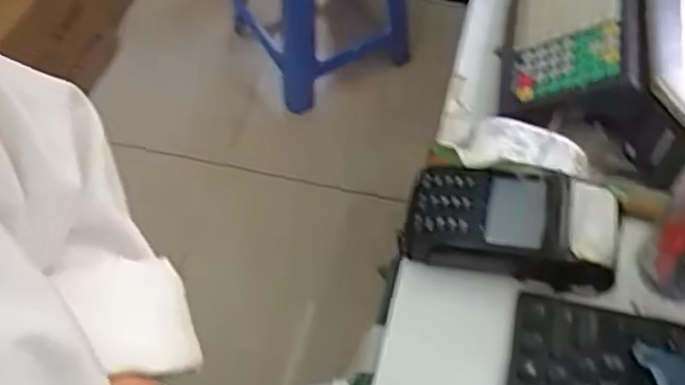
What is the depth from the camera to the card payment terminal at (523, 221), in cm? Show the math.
Edge pixels: (409, 201), (619, 245)
Physical span across the line of sight ≈ 16.3 cm
Apparent span = √((619 - 409)² + (245 - 201)²) = 215 px
Focal length ≈ 720 px
Depth = focal length · physical span / apparent span = 720 · 16.3 / 215 = 54.6 cm
